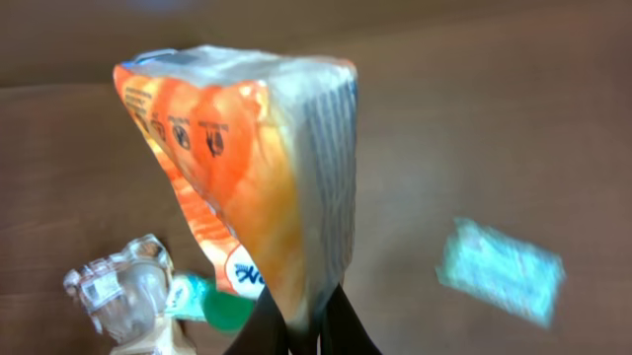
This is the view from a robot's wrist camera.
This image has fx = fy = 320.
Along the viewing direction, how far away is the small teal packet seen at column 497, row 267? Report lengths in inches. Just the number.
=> 15.5
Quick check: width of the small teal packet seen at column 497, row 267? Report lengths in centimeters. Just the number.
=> 8.3
